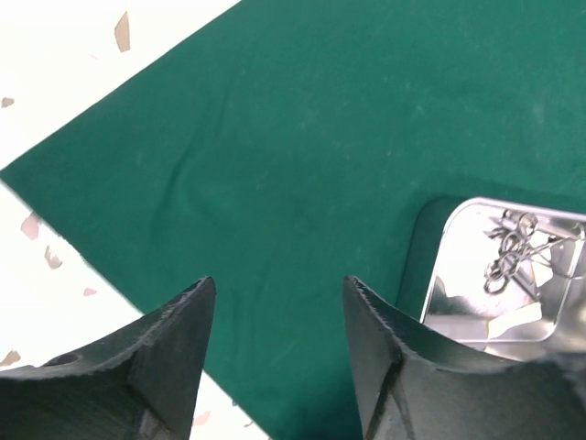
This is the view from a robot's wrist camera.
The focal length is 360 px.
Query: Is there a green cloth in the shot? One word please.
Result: Yes
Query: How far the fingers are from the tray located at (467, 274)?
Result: approximately 261 mm
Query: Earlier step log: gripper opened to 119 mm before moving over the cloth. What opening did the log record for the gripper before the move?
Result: 119 mm
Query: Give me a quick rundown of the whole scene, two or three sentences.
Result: A dark green cloth is spread over a white speckled surface, with its corner pointing left. A shiny metal tray at the right holds what look like scissor-handled metal tools and a few pale pieces. Two black gripper fingers come in from the bottom, open and empty.
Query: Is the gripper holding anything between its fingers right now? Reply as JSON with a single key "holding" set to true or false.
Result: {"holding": false}
